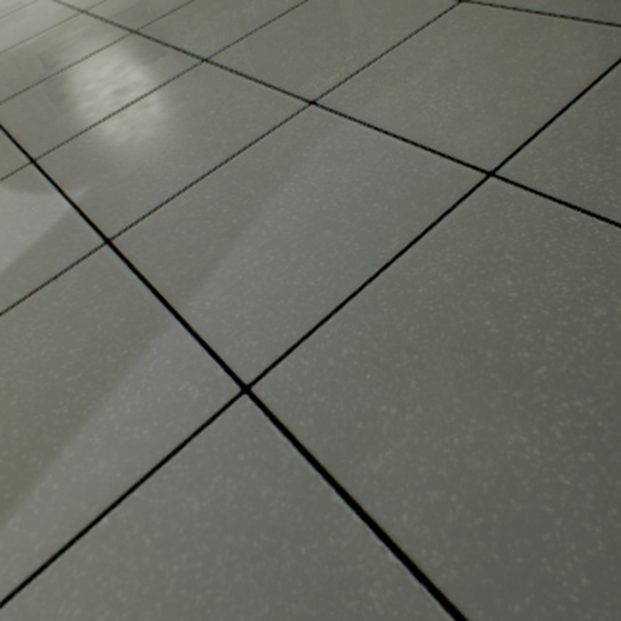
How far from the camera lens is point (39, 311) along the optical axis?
1.10 m

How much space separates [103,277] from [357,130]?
20.9 inches

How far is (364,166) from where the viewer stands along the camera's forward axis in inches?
42.1

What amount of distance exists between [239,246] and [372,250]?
0.79ft

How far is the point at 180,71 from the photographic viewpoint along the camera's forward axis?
5.30ft

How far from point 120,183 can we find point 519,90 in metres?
0.84

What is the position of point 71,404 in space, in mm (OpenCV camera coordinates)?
(-326, 119, 934)

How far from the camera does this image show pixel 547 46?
1129 mm

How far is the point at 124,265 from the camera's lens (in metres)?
1.11

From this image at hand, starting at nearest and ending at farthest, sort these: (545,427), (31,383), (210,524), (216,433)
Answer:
(545,427) → (210,524) → (216,433) → (31,383)

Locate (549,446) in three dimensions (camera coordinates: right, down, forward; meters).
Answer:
(0.25, 0.14, 0.65)

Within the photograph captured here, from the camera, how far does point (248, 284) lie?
0.97 m

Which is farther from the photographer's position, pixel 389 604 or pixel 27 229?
pixel 27 229

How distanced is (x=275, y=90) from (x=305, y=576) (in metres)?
1.05

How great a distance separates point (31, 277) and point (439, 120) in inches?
31.5

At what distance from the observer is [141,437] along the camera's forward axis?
853 millimetres

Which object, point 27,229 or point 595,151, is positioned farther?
point 27,229

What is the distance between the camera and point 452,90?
1137 millimetres

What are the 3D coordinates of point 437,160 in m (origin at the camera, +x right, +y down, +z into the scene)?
(0.22, -0.26, 1.01)

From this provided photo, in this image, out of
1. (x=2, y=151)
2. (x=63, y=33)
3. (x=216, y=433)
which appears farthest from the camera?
(x=63, y=33)

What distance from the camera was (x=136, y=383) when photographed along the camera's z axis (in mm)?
917

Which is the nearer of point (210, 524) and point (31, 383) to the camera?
point (210, 524)

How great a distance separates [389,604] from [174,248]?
0.68 meters
